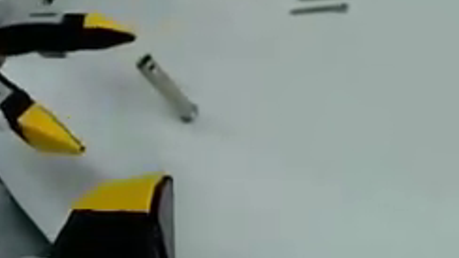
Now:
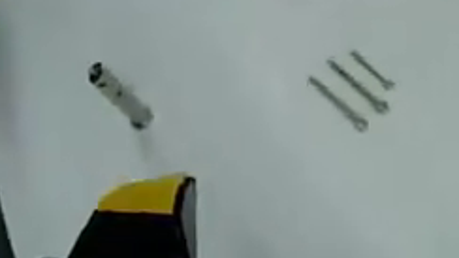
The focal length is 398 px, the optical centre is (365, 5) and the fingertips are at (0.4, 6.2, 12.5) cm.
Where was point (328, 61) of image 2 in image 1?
out of view
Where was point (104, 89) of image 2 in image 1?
[150, 74]
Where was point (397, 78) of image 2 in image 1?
out of view
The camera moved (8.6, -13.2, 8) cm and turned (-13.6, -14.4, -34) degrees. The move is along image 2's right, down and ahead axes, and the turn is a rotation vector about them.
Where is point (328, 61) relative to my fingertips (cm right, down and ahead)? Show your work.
Match in image 1: out of view, so can't triangulate
Depth ≈ 26.6 cm
Right of the camera = (x - centre x) · depth / focal length = (328 - 365) · 26.6 / 398 = -2.5 cm
Down from the camera = (y - centre y) · depth / focal length = (61 - 5) · 26.6 / 398 = 3.7 cm
Offset = (right, down, depth) - fingertips = (-2.5, 3.7, 26.6) - (0.4, 6.2, 12.5) = (-2.9, -2.5, 14.1) cm
Between the fingers? no
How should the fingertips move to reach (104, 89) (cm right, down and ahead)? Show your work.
Match in image 1: (150, 74)
Lens distortion: too large to triangulate
Depth ≈ 18.8 cm
Right of the camera ≈ -14.9 cm
Down from the camera ≈ 4.8 cm
Offset = (right, down, depth) - fingertips = (-14.9, 4.8, 18.8) - (0.4, 6.2, 12.5) = (-15.3, -1.4, 6.3) cm
Between the fingers? no
